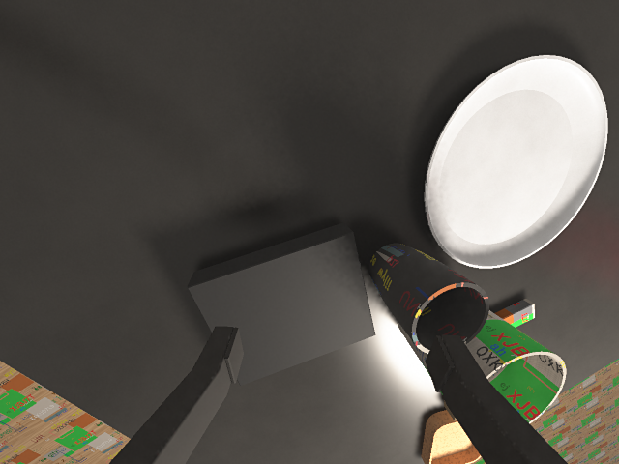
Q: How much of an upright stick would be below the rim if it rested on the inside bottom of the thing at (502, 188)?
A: 1 cm
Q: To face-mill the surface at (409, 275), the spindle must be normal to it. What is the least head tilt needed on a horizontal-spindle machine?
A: 2°
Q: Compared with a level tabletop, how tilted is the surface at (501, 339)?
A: 87°
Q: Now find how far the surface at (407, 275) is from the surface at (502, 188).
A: 14 cm
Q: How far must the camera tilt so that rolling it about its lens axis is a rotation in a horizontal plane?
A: 23°
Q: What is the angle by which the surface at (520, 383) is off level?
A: 87°
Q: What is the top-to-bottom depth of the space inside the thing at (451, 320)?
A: 8 cm
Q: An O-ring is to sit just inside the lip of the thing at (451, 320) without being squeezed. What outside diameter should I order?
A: 5 cm
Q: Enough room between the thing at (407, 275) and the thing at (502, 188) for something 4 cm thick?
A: No
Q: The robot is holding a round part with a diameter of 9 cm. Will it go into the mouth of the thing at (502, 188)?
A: Yes
